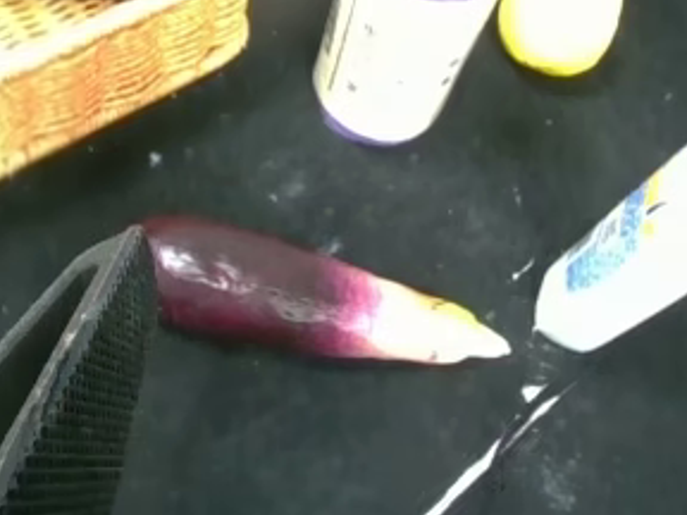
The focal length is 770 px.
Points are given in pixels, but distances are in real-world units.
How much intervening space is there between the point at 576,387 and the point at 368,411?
101 millimetres

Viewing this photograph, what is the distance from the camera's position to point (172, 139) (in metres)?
0.36

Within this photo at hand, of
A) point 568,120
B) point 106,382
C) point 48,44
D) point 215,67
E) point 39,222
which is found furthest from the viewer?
point 568,120

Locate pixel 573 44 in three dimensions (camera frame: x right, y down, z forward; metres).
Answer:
(0.121, -0.112, 0.400)

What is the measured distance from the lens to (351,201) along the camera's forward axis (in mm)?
370

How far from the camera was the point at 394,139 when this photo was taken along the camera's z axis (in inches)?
14.95

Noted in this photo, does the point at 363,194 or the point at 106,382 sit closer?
the point at 106,382

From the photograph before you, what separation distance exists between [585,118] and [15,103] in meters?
0.29

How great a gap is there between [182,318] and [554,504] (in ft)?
0.58

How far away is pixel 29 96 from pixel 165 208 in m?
0.07

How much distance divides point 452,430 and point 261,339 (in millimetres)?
93

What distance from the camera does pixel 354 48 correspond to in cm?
33.3

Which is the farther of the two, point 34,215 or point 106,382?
point 34,215

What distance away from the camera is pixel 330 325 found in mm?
309

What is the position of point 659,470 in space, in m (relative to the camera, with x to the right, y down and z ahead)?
(0.146, 0.098, 0.346)

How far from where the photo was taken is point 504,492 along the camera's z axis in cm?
32.6

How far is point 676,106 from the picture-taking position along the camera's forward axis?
0.44 meters

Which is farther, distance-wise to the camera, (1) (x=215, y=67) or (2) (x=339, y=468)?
(1) (x=215, y=67)

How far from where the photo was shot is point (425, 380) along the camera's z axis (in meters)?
0.34

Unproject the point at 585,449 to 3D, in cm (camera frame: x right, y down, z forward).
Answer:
(11.0, 8.7, 34.2)

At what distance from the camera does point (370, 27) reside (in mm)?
316

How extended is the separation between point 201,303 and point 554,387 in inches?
6.53

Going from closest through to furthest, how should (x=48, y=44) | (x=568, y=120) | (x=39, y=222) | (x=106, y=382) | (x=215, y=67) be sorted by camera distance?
(x=106, y=382), (x=48, y=44), (x=39, y=222), (x=215, y=67), (x=568, y=120)
